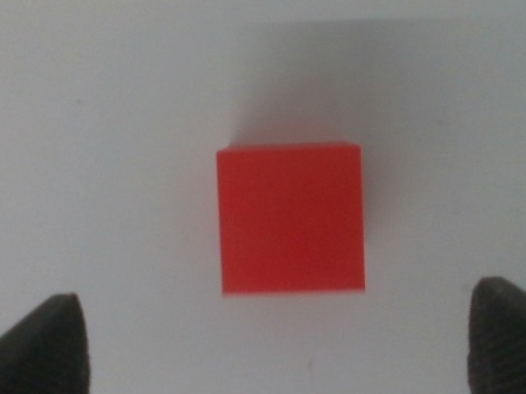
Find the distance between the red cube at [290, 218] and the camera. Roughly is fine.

21cm

